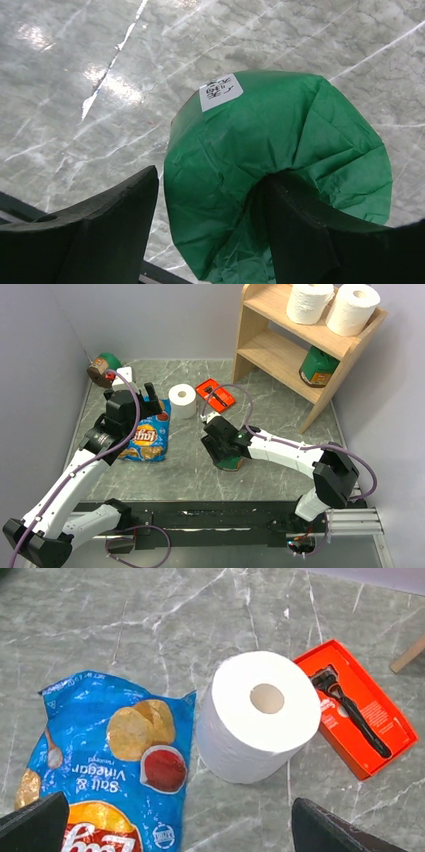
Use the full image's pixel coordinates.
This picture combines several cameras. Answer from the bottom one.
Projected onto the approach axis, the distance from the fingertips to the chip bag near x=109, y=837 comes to 0.103 m.
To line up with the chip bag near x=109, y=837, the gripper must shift left.
